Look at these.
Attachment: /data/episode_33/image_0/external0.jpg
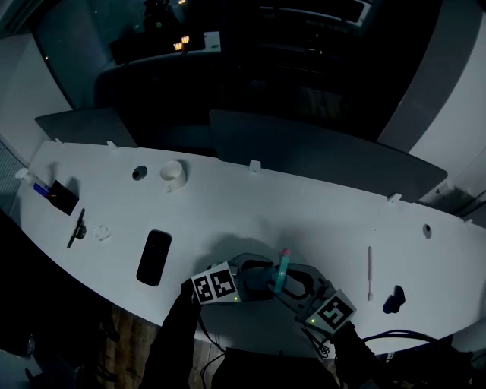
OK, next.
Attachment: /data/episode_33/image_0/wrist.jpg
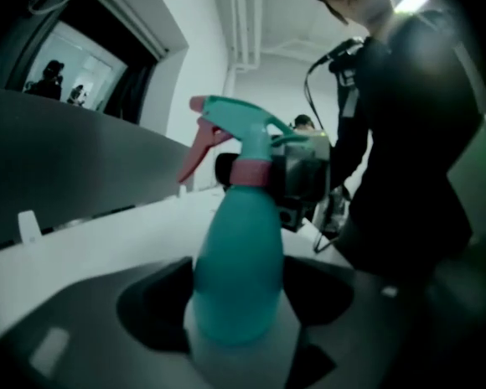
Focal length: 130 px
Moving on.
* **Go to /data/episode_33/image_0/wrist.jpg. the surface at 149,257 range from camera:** 15.4 centimetres.
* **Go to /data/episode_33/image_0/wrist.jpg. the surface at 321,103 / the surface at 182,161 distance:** 240.9 centimetres.
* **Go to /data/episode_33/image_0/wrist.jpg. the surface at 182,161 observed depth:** 53.5 centimetres.
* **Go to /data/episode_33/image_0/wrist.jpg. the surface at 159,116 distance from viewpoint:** 59.2 centimetres.
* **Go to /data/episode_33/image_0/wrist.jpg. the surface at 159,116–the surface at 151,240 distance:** 75.5 centimetres.
